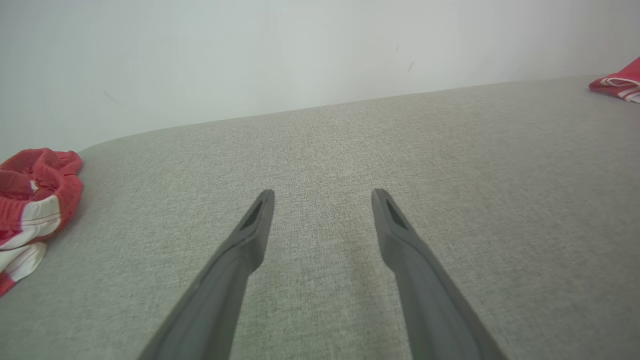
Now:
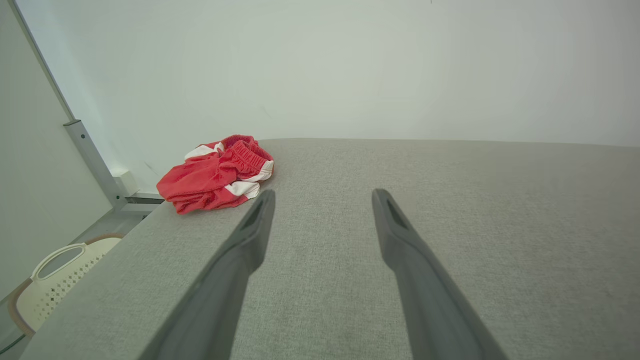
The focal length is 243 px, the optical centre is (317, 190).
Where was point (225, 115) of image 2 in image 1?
[53, 114]
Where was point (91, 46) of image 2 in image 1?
out of view
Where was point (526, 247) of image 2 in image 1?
[502, 280]
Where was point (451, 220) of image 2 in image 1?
[375, 252]
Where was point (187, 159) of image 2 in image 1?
out of view
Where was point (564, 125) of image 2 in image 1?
[481, 64]
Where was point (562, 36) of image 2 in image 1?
out of view
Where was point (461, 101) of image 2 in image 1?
[370, 49]
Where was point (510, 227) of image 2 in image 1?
[469, 243]
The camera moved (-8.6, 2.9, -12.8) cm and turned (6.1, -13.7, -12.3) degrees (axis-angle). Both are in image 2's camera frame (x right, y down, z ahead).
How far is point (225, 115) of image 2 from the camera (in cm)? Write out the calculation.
In image 1: (53, 114)
Lens distortion: too large to triangulate
Estimated depth ≈ 67.9 cm
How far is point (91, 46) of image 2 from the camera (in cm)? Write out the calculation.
In image 1: out of view, so can't triangulate
Estimated depth ≈ 64.0 cm
